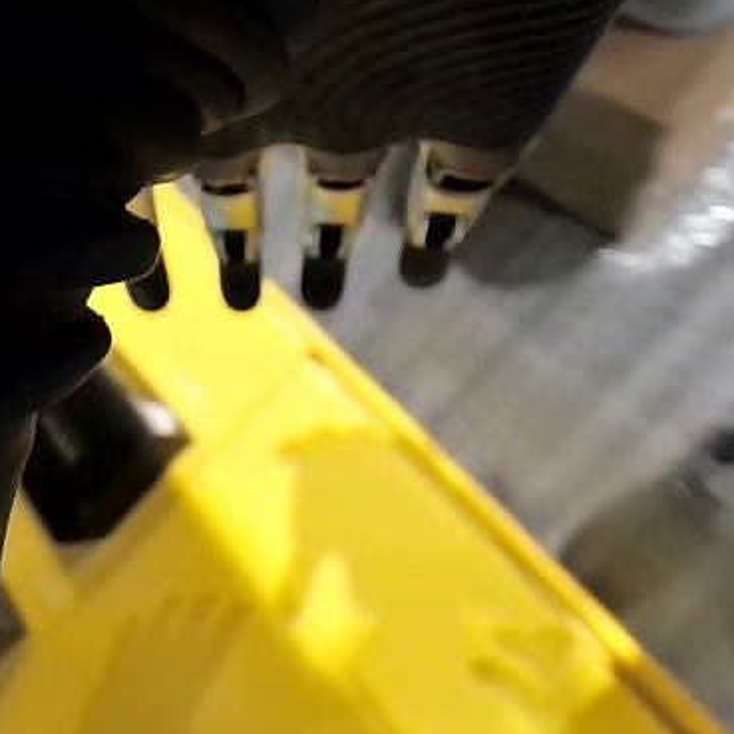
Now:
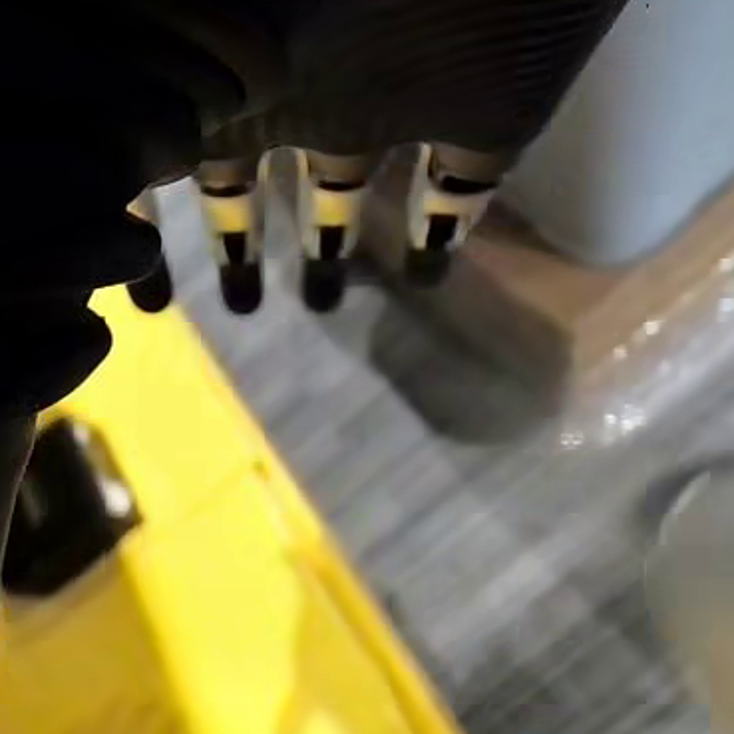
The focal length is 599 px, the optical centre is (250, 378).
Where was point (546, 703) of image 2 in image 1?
[645, 544]
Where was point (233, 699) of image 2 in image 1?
[338, 610]
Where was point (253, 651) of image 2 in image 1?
[351, 556]
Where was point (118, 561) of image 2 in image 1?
[171, 488]
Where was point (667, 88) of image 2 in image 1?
out of view
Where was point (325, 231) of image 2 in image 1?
on the gripper
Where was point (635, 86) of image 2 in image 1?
out of view
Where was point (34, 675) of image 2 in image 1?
[105, 624]
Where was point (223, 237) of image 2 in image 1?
on the gripper
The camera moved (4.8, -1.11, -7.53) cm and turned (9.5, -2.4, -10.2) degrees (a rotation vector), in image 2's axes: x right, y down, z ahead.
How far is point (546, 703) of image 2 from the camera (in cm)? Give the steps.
Same point in image 1: (645, 544)
Lens distortion: small
Corrected for the turn = (645, 544) rotated by (-9.5, 2.4, 10.2) degrees = (664, 743)
Disparity in x = 664 − 546 = 118 px
Pixels from centre = 664 − 250 = 414 px
Depth = (focal length × move right − pixels from centre × move ahead) / disparity = (599 × 4.8 − 414 × (-7.53)) / 118 = (2875.2 − (-3117.42)) / 118 = 5992.62 / 118 = 50.8 cm
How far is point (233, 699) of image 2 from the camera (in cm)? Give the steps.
Same point in image 1: (338, 610)
Lens distortion: small
Corrected for the turn = (338, 610) rotated by (-9.5, 2.4, 10.2) degrees = (317, 751)
Disparity in x = 317 − 233 = 84 px
Pixels from centre = 317 − 250 = 67 px
Depth = (focal length × move right − pixels from centre × move ahead) / disparity = (599 × 4.8 − 67 × (-7.53)) / 84 = (2875.2 − (-504.51)) / 84 = 3379.71 / 84 = 40.2 cm
